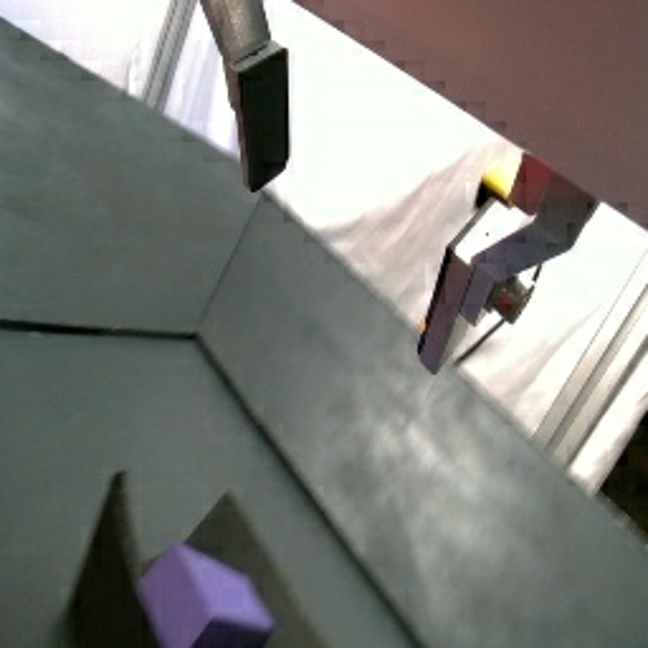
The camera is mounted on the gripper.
Give me the range from the camera to the surface at (89, 398).
33.4cm.

Estimate depth: the surface at (122, 618).
18.6cm.

how far away is the surface at (203, 256) from the camera in this shot
51.6cm.

Please compare the surface at (249, 241) and the surface at (596, 297) and say which is nearer to the camera.
The surface at (596, 297).

Which is nearer to the camera, would you say: the surface at (446, 613) or the surface at (542, 388)?
The surface at (446, 613).

